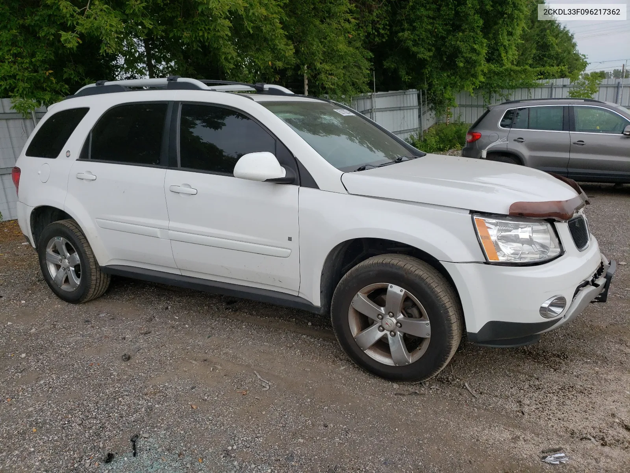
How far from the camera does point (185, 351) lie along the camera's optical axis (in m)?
3.82

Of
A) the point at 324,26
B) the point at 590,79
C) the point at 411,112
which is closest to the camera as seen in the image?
the point at 324,26

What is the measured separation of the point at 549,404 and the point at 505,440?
0.49 m

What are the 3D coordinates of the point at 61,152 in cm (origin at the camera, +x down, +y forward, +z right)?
(-75, 457, -228)

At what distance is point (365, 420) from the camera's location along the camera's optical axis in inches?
115

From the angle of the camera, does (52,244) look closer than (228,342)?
No

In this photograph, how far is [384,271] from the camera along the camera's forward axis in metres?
3.11

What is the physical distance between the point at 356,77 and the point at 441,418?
467 inches

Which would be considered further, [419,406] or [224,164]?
[224,164]

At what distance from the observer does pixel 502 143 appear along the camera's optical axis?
9086 millimetres

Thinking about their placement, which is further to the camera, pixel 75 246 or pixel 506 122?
pixel 506 122

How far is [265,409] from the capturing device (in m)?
3.06

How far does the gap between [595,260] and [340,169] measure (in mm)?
1757

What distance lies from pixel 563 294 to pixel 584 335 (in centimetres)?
123

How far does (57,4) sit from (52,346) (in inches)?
189

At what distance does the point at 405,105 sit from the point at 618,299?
1321 centimetres

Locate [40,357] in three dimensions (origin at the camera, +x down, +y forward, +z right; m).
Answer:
(0.90, 3.79, -2.04)

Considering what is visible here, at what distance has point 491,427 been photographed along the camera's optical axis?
112 inches

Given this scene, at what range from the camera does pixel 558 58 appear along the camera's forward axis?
41125 millimetres

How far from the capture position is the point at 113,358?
3730mm

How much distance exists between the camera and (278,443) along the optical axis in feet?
9.02

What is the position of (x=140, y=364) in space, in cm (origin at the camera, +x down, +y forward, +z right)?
(91, 363, -124)

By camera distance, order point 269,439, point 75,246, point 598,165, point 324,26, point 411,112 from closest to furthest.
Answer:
1. point 269,439
2. point 75,246
3. point 598,165
4. point 324,26
5. point 411,112
